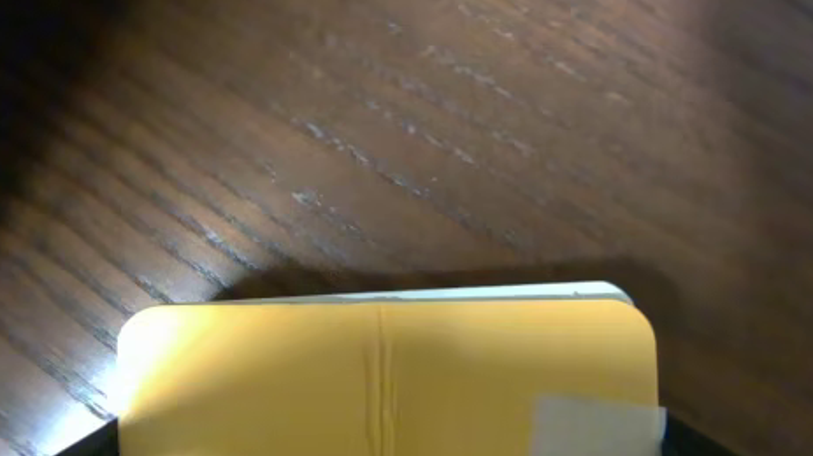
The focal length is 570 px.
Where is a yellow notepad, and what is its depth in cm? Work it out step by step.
Pixel: (411, 432)
Edges: (120, 436), (661, 430)
Span in pixels = √((661 - 120)² + (436 - 430)²) = 541 px
Physical span ≈ 8.1 cm
Depth = focal length · physical span / span in pixels = 570 · 8.1 / 541 = 8.5 cm
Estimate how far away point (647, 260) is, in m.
0.10
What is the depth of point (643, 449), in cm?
8.3
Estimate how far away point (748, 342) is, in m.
0.10
